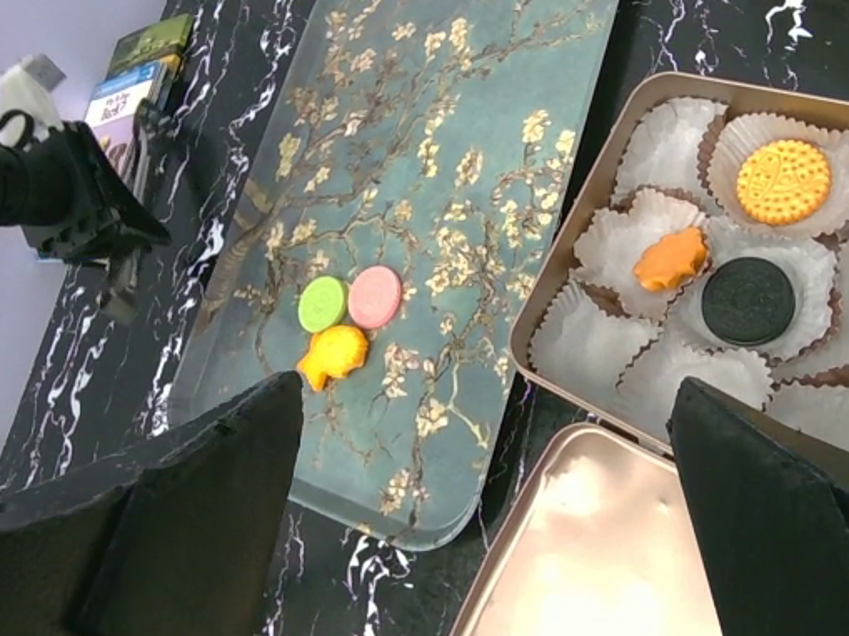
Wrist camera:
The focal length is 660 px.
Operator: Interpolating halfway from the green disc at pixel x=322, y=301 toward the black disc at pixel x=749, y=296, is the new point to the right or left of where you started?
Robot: Right
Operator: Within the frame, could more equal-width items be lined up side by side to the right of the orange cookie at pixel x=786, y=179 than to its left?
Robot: No
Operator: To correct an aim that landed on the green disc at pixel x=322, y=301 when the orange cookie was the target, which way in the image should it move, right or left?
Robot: Right
